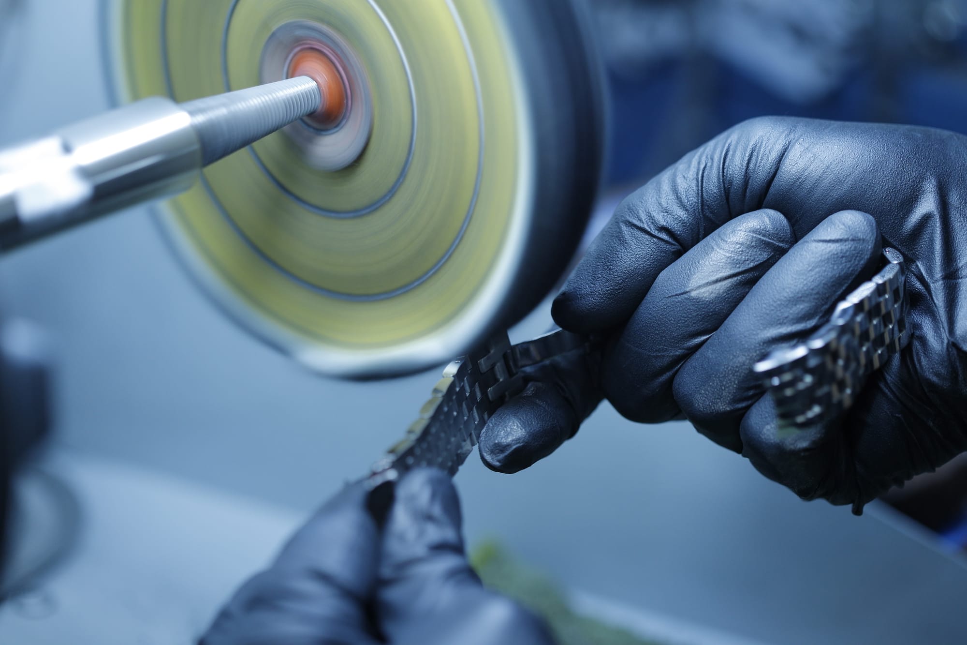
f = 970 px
[INFO] camera depth of the threaded metal shaft: 202 mm
[INFO] which nearer the point at (809, 288) vs the point at (188, 495): the point at (809, 288)
[INFO] depth to the point at (547, 67): 216 mm
[INFO] measured depth of the point at (880, 451): 227 mm
[INFO] distance between the threaded metal shaft at pixel (249, 114) and the point at (880, 451): 162 mm
[INFO] the point at (188, 495) ↔ the point at (547, 67) distance: 162 mm
